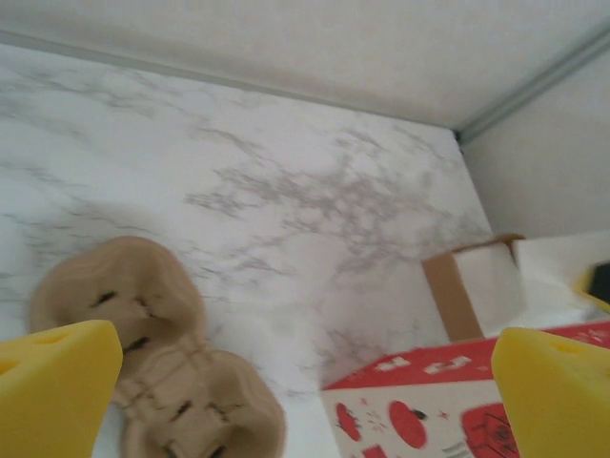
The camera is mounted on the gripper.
| end effector approach offset of the carrier @ column 144, row 354 | 12.2 centimeters |
| the bag @ column 457, row 405 range from camera | 26.2 centimeters |
| left or right from the gripper to the bag @ column 457, row 405 | right |
| L/R of the carrier @ column 144, row 354 w.r.t. gripper | left |
